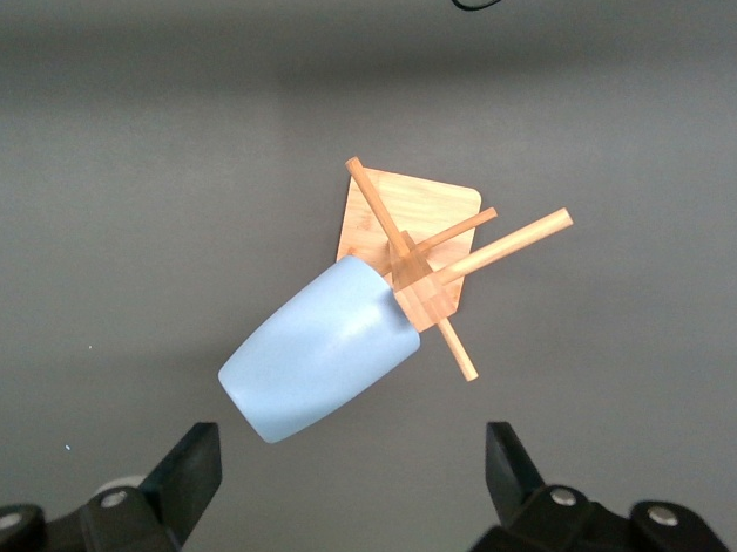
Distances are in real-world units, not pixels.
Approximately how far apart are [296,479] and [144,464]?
0.699 ft

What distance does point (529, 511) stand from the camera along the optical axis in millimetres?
100

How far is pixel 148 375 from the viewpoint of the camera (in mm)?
612

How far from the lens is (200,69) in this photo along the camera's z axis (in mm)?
554

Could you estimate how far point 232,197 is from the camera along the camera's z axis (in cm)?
57.5

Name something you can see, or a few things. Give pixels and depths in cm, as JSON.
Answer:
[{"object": "cup", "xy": [324, 362], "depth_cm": 25.1}]

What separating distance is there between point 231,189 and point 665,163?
1.770 ft

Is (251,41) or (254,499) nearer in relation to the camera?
(251,41)

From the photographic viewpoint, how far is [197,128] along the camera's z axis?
22.23 inches

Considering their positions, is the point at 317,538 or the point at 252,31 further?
the point at 317,538

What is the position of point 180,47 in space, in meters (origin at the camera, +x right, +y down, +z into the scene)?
(-0.229, -0.278, 0.551)

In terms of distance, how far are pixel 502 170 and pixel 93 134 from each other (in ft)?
1.69

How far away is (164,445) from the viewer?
62.6 cm

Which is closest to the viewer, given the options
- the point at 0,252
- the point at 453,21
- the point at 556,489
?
the point at 556,489

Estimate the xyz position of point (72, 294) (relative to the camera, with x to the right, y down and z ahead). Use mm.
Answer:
(-392, 25, 600)

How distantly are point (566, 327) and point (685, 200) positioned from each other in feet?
0.70

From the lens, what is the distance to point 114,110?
22.24 inches

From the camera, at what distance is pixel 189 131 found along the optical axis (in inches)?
22.26
